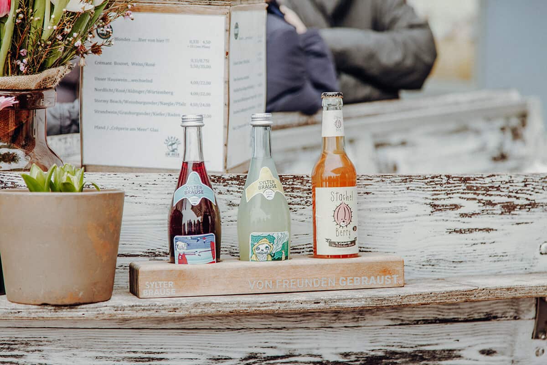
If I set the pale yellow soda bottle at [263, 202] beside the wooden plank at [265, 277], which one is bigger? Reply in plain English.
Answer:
Between the wooden plank at [265, 277] and the pale yellow soda bottle at [263, 202], the bigger item is the wooden plank.
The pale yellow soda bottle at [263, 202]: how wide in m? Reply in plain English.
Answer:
The pale yellow soda bottle at [263, 202] measures 0.06m across.
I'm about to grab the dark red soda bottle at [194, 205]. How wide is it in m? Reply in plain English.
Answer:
The width across the dark red soda bottle at [194, 205] works out to 0.06m.
